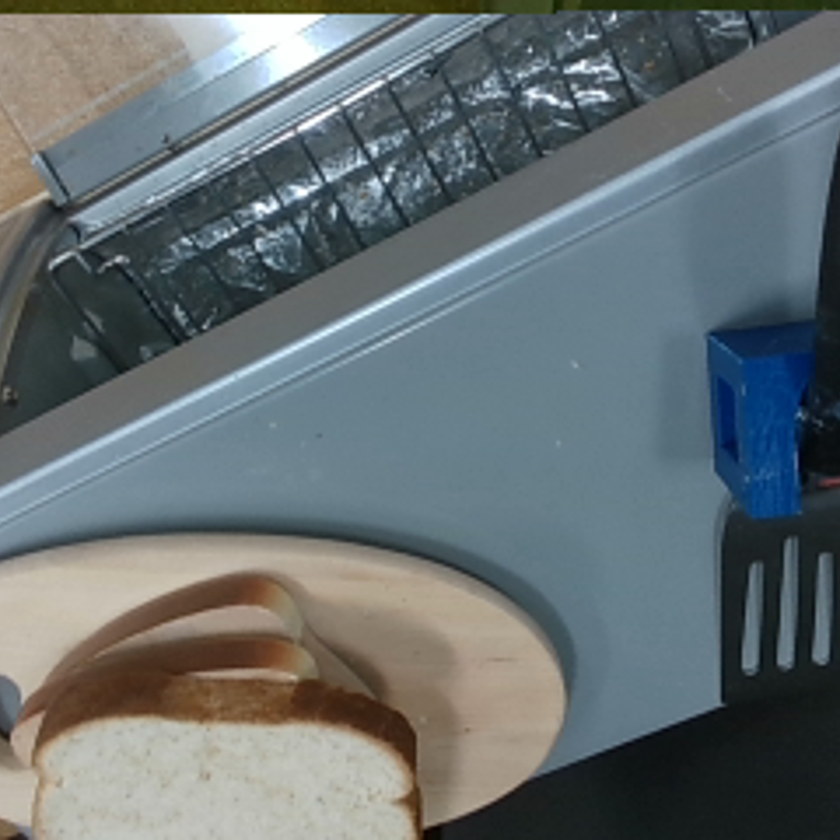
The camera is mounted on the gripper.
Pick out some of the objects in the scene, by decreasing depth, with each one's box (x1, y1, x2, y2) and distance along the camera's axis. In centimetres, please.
- metal wire rack: [24, 10, 777, 385], 43.4 cm
- bread slice: [49, 574, 304, 682], 29.2 cm
- bread slice: [10, 637, 318, 766], 28.4 cm
- bread slice: [32, 672, 420, 840], 27.9 cm

